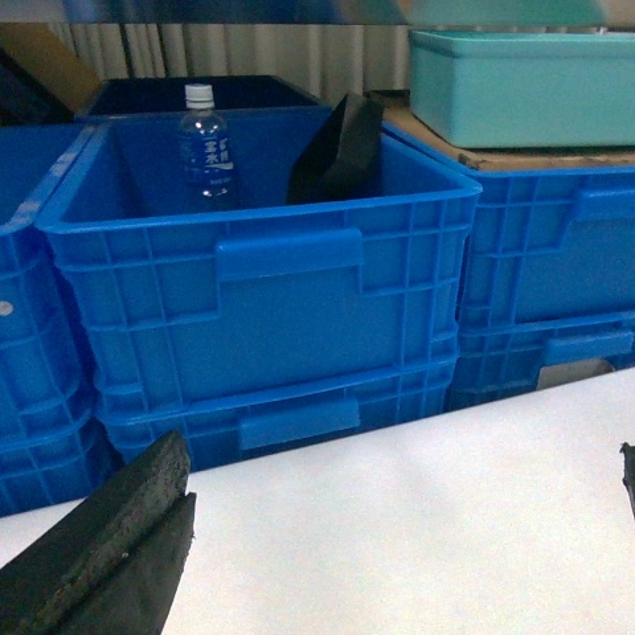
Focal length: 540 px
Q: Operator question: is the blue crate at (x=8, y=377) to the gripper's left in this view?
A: yes
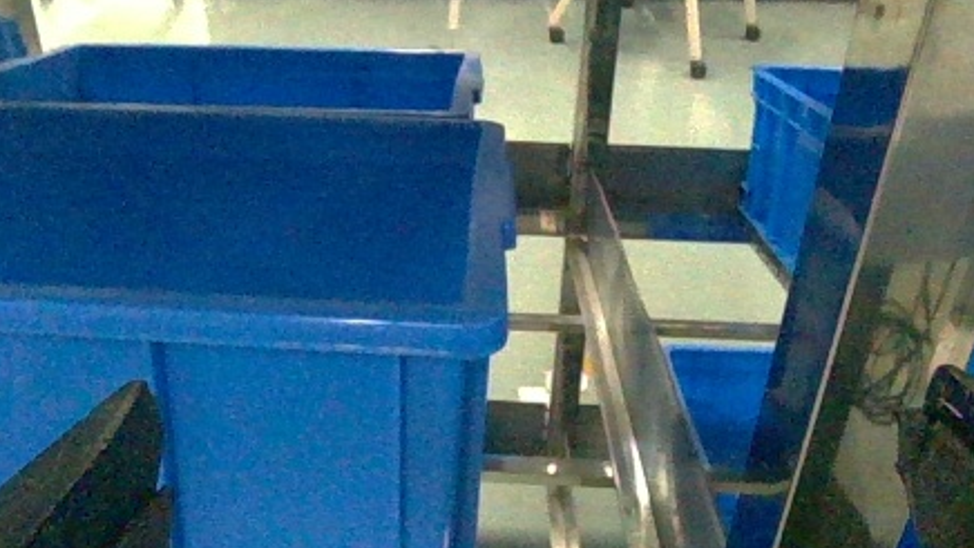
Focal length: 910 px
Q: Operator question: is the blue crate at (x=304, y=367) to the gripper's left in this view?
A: yes
